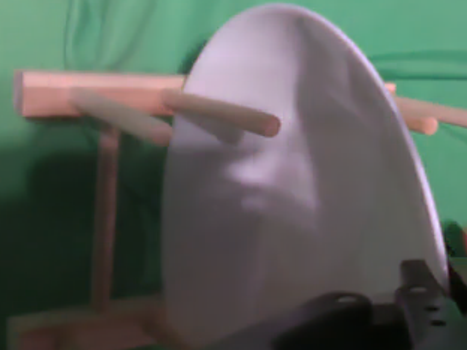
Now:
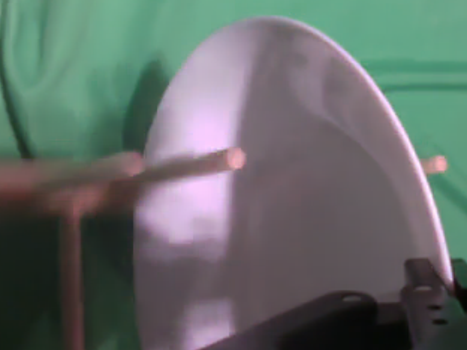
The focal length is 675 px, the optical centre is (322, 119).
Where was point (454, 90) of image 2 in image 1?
out of view
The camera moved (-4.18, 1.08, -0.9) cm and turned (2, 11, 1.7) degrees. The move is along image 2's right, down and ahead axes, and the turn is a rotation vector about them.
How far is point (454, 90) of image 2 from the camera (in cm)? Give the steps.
In image 1: out of view, so can't triangulate
Estimated depth ~ 48.9 cm
